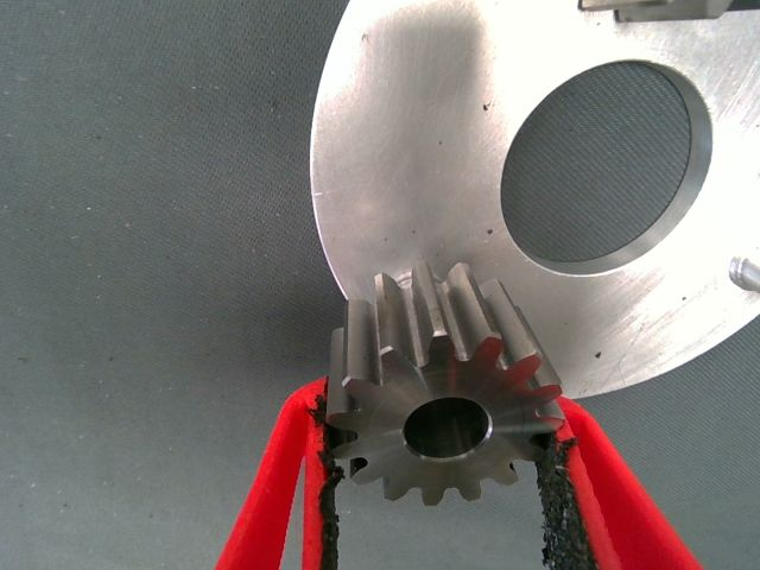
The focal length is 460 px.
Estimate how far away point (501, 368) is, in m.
0.074
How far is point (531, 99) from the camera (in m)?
0.098
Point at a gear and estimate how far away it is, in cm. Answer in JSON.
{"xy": [442, 391], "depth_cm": 7.6}
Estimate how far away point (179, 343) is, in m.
0.129
